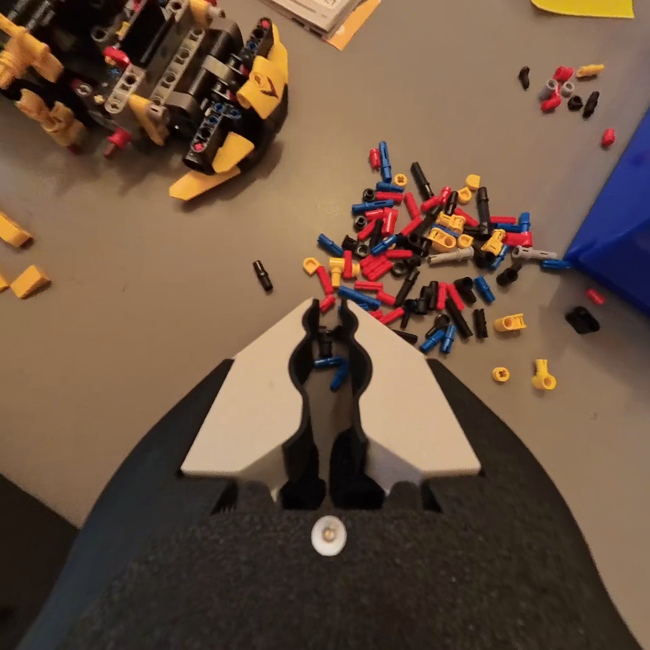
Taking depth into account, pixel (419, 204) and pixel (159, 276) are 15 cm apart.
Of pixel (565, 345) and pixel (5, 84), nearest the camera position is pixel (5, 84).
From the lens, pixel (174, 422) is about 8 cm away.
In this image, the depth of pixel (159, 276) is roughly 16 cm.
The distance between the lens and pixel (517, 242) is 17 cm.
